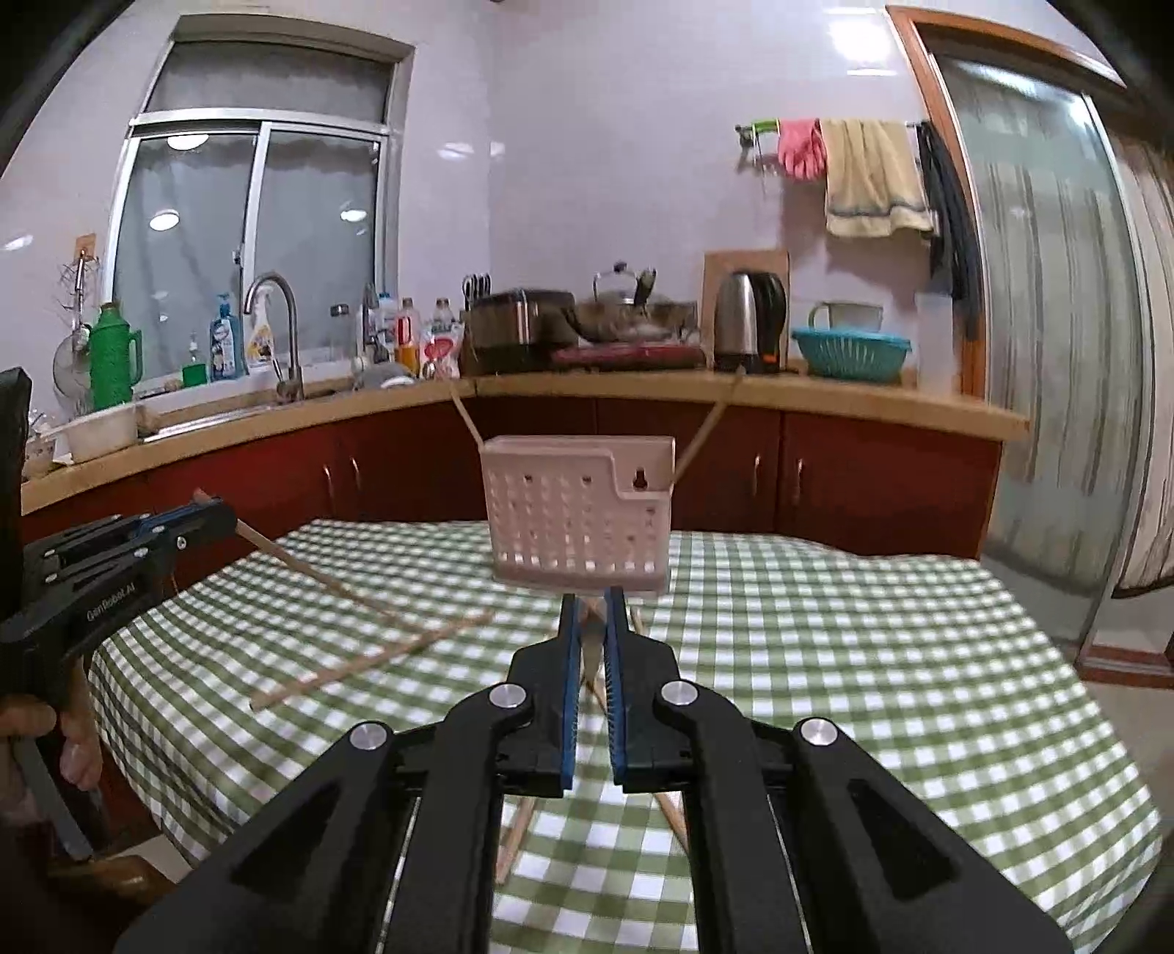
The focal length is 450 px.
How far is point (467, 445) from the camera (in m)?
1.067
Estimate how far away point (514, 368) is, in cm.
114.2
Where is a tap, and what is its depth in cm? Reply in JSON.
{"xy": [291, 389], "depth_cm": 102.5}
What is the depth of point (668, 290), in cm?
127.1
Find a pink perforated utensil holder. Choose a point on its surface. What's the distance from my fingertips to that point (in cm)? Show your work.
Where the fingertips would meet: pixel (594, 619), depth ≈ 12.9 cm
Pink perforated utensil holder: pixel (580, 511), depth ≈ 41.3 cm
Forward = object depth − fingertip depth = 41.3 − 12.9 = 28.4 cm
Right of the fingertips ≈ -1.0 cm
Down from the fingertips ≈ -2.1 cm
Distance = √(forward² + right² + down²) = √(28.4² + (-1.0)² + (-2.1)²) = 28.5 cm
